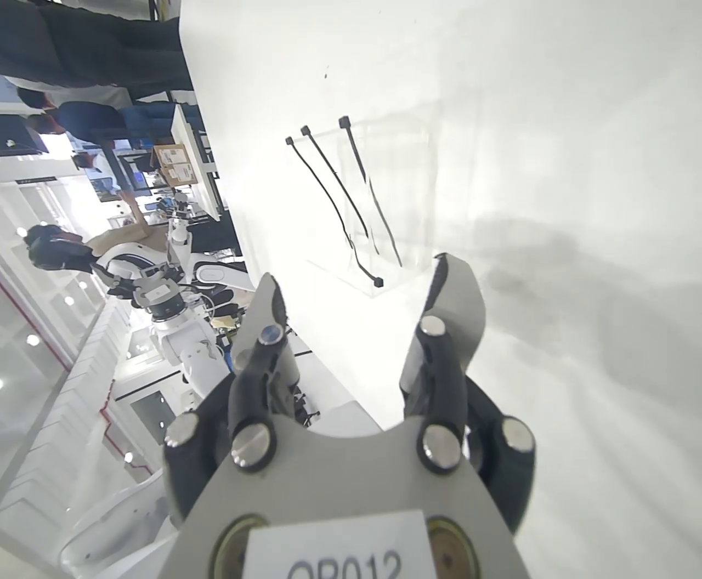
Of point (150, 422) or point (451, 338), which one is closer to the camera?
point (451, 338)

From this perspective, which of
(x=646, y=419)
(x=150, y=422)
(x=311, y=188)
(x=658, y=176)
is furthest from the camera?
(x=150, y=422)

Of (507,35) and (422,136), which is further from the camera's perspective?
(422,136)

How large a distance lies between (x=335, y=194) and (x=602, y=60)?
18.0 centimetres

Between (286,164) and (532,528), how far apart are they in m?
0.379

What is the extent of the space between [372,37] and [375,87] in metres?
0.022

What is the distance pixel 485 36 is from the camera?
9.4 centimetres

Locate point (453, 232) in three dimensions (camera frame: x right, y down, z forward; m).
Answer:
(0.047, -0.022, 0.136)

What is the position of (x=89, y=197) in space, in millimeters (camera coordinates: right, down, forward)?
(-3796, -995, 3295)

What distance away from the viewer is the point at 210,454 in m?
0.066

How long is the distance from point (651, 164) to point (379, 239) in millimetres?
142

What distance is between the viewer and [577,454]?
121mm

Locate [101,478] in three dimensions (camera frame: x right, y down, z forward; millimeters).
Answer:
(-3769, 2918, 3382)

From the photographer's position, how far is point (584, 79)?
0.078 metres

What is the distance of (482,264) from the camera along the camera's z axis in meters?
0.129

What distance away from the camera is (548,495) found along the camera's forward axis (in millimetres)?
142

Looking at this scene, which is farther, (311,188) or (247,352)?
(311,188)

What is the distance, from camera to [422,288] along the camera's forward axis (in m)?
0.172

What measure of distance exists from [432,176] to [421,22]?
6.5cm

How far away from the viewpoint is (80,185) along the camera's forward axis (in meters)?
3.191

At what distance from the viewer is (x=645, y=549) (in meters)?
0.108

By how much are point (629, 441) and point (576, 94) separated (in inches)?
5.41

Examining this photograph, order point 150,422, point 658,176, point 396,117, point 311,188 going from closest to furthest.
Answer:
point 658,176 < point 396,117 < point 311,188 < point 150,422
